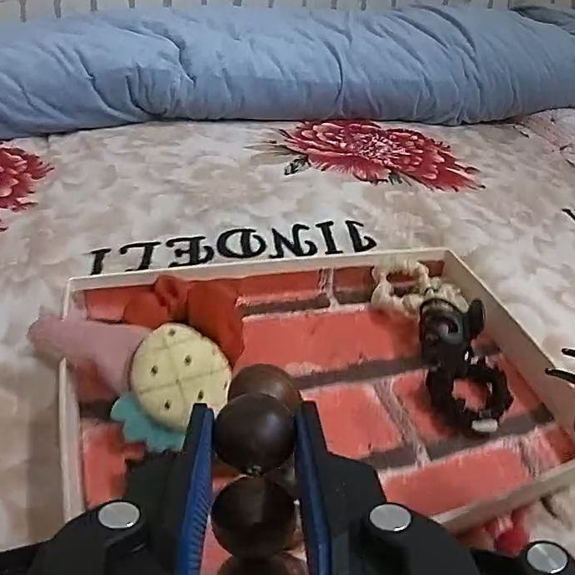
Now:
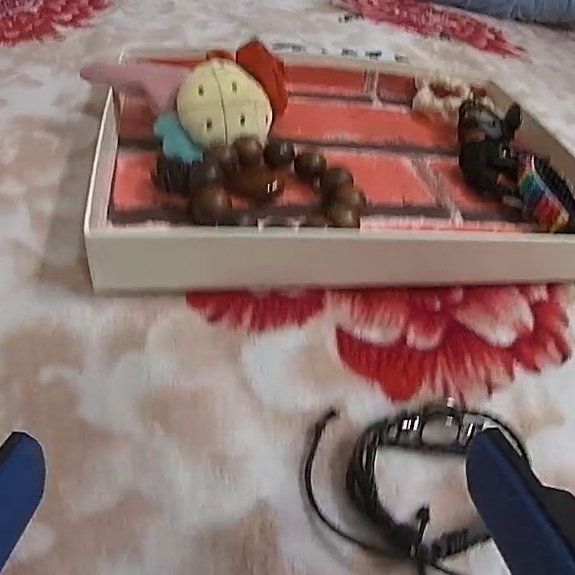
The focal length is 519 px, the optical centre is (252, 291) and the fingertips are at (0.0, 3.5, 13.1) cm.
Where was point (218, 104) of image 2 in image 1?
[174, 383]
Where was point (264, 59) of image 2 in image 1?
[217, 303]
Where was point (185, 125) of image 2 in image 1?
[143, 406]
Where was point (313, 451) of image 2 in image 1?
out of view
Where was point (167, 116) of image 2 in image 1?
[124, 397]
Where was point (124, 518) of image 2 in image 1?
out of view
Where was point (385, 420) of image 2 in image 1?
out of view
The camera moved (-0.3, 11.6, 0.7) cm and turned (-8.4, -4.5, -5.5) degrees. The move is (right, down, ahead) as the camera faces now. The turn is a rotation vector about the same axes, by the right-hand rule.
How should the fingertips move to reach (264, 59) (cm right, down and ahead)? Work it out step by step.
In image 1: (217, 303)
Lens distortion: too large to triangulate
Depth ≈ 32.2 cm
Right of the camera ≈ 0.8 cm
Down from the camera ≈ -15.5 cm
Offset = (right, down, depth) - fingertips = (0.8, -15.5, 32.2) - (0.0, 3.5, 13.1) = (0.8, -19.0, 19.1) cm
Is that point where the fingertips would close? no
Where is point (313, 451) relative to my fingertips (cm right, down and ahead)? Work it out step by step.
In image 1: out of view, so can't triangulate
Depth ≈ 18.5 cm
Right of the camera ≈ 2.3 cm
Down from the camera ≈ 5.9 cm
Offset = (right, down, depth) - fingertips = (2.3, 5.9, 18.5) - (0.0, 3.5, 13.1) = (2.3, 2.4, 5.4) cm
Is that point where the fingertips would close? no
